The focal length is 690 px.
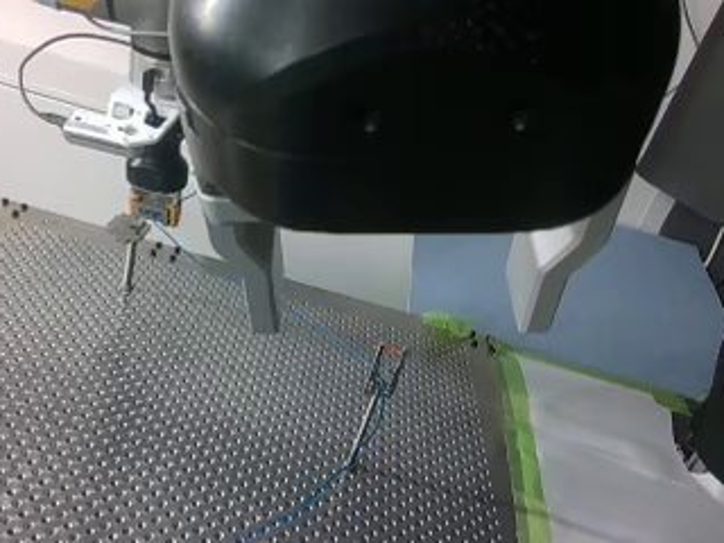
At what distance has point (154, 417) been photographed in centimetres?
74.5

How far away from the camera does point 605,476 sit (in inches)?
35.83

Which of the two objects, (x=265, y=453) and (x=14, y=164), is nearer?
(x=265, y=453)

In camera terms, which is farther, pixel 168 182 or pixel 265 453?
pixel 168 182

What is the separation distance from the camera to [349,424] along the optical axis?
0.83 meters

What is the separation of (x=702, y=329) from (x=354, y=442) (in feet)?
2.94

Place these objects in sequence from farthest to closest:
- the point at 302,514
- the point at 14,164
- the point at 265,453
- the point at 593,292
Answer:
the point at 14,164
the point at 593,292
the point at 265,453
the point at 302,514

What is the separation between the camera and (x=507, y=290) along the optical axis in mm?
1298

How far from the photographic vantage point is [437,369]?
100.4 cm

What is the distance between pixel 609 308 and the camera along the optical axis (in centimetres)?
132.6

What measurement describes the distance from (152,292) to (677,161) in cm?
120.2

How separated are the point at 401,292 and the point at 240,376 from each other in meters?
0.82

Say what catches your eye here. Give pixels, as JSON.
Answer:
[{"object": "cable", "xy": [338, 342]}, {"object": "clip post", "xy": [381, 385]}]

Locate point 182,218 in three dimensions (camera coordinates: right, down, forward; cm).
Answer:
(-40.9, -12.1, 155.9)

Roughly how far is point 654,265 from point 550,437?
0.68 m

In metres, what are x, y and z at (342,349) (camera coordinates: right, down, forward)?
(-0.027, 0.112, 0.977)

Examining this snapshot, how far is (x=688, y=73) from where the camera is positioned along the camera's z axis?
1.56m

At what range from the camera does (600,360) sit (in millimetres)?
1210
